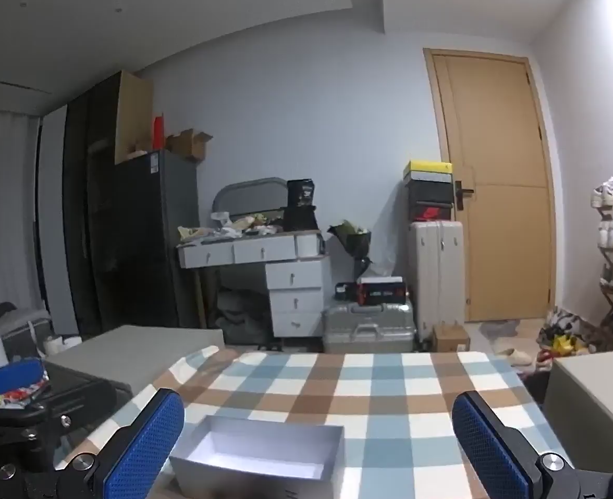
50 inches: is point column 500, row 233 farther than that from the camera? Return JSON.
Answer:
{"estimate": true}
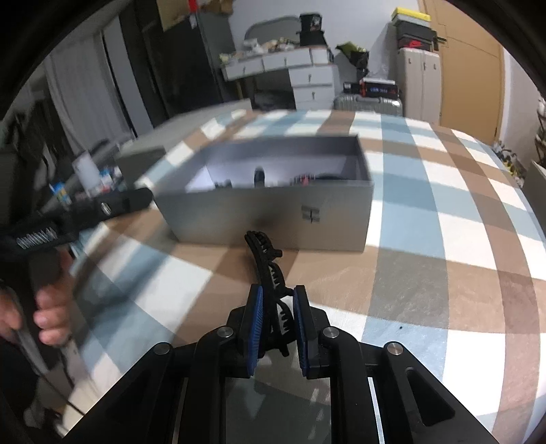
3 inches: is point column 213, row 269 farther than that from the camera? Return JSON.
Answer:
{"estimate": true}
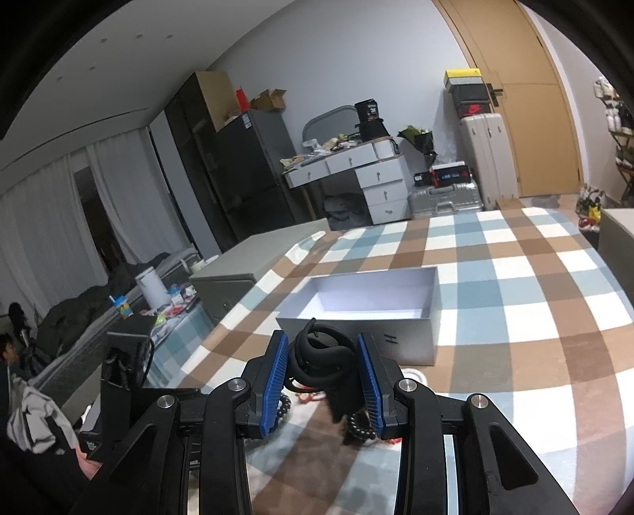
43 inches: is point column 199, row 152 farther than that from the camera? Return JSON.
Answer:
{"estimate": true}
